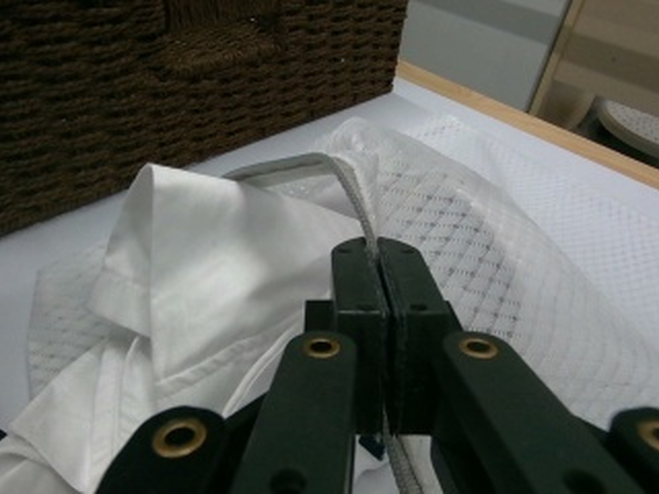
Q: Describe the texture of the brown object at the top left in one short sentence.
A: It has a woven, wicker-like texture.
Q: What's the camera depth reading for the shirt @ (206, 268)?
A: 15.1 cm, roughly.
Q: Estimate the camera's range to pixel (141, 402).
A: 14.9 cm, roughly.
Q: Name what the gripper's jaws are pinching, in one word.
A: Cord
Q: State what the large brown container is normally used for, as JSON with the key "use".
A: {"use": "storing or carrying things"}
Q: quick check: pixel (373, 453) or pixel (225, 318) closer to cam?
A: It's pixel (225, 318).
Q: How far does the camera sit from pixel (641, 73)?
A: Pixel (641, 73) sits about 114.8 cm away.
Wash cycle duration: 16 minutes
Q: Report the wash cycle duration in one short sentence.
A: The wash cycle lasts 16 minutes.
